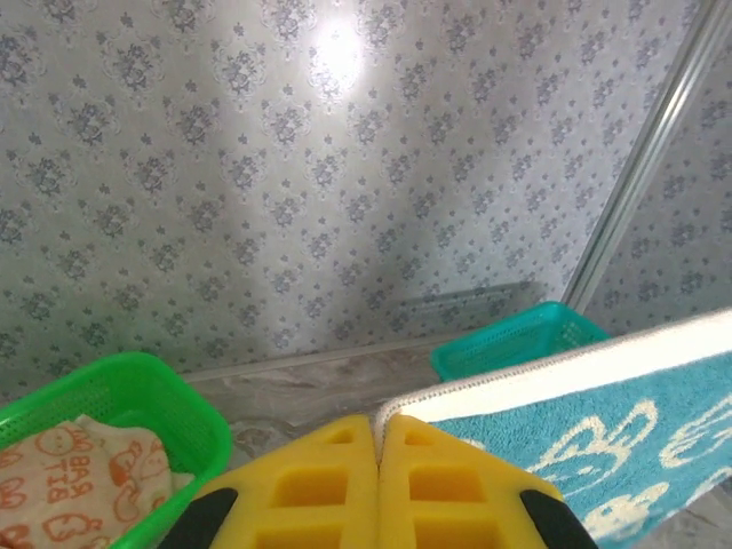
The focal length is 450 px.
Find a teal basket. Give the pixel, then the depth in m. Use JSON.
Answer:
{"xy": [516, 337], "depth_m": 0.857}

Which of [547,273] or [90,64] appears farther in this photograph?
[547,273]

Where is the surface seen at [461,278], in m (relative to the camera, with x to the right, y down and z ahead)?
(0.177, 0.007, 0.885)

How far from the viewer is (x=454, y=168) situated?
0.728m

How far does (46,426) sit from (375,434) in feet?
2.292

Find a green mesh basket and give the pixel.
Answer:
(172, 400)

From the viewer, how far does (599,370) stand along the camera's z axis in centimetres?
11.4

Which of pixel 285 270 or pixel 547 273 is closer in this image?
pixel 285 270

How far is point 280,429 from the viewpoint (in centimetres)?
70.5

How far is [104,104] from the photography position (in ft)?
1.685

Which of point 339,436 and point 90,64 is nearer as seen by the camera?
point 339,436

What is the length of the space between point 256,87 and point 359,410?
0.517 meters

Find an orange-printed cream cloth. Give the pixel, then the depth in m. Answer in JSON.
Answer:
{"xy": [69, 482], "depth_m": 0.551}

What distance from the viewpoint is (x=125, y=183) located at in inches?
22.52

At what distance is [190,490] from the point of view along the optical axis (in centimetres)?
51.4

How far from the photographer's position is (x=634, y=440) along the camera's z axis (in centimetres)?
14.5

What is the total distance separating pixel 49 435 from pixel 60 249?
24.6 centimetres

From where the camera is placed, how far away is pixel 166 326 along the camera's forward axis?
72.0 cm

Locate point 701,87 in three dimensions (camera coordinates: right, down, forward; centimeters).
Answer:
(55.2, -31.4, 74.2)

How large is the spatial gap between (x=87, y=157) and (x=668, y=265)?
949mm
